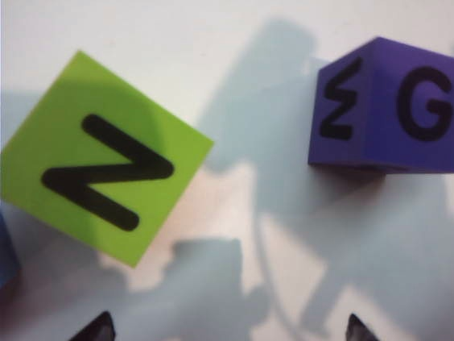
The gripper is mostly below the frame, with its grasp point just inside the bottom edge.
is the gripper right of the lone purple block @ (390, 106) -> No
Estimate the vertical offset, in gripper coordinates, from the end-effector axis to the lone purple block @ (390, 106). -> Go 33 mm up.
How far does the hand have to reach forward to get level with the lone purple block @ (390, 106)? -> 81 mm more.
